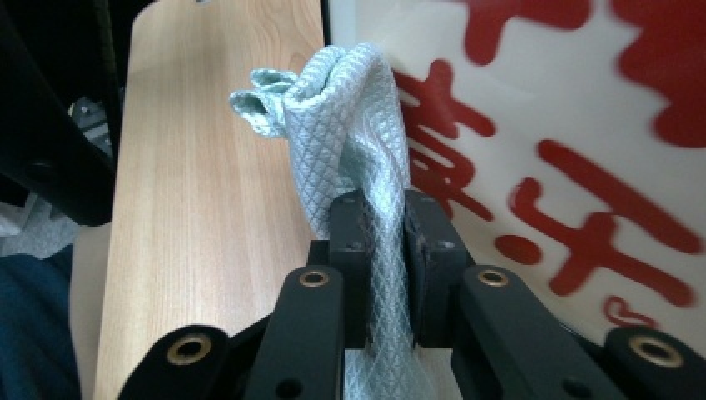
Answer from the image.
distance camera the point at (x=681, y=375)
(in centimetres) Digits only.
5.1

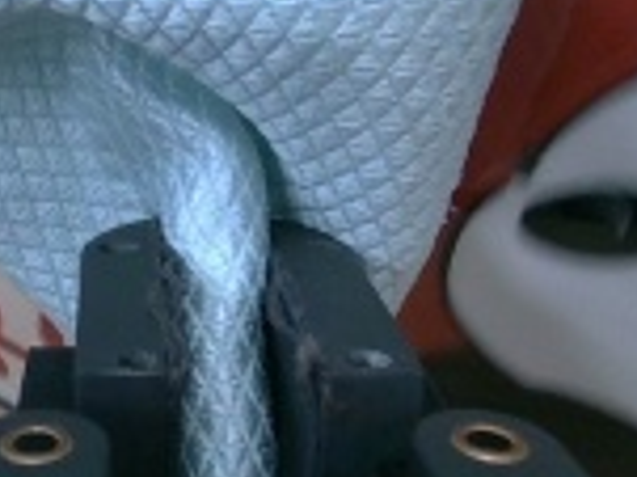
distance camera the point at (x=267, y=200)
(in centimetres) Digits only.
9.6

